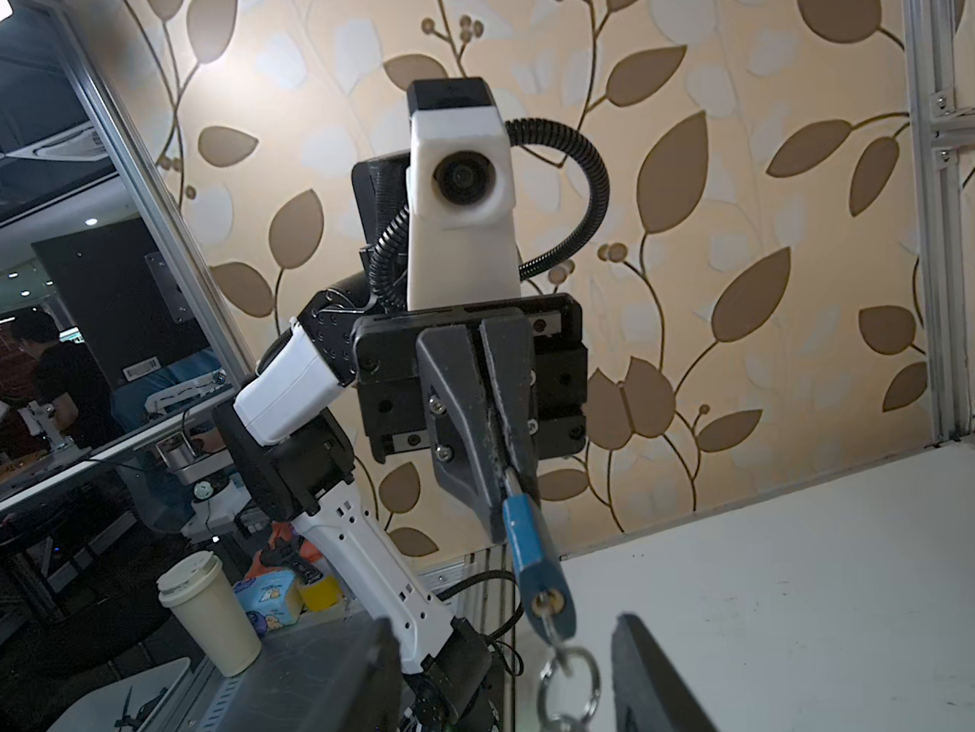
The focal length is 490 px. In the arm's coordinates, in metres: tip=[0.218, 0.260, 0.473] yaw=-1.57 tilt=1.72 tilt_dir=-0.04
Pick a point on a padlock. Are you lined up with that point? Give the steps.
Padlock: at (529, 544)
Spot straight below the gripper: below the picture
Offset right in the picture ≈ 0.006 m
Offset up in the picture ≈ 0.027 m
Picture right, in the arm's axes = (cos(yaw), sin(yaw)) = (cos(-1.57), sin(-1.57)) = (0.001, -1.000)
Picture up, in the arm's axes = (-sin(yaw), cos(yaw)) = (1.000, 0.001)
Move = offset right × picture right + offset up × picture up = 0.006 × (0.001, -1.000) + 0.027 × (1.000, 0.001) = (0.027, -0.006) m
New position = tip + move = (0.218, 0.260) + (0.027, -0.006) = (0.245, 0.254) m
Distance to move = √(0.027² + (-0.006)²) = 0.028 m
Lined up (within 0.02 m)? 0.028 ≥ 0.02, so no
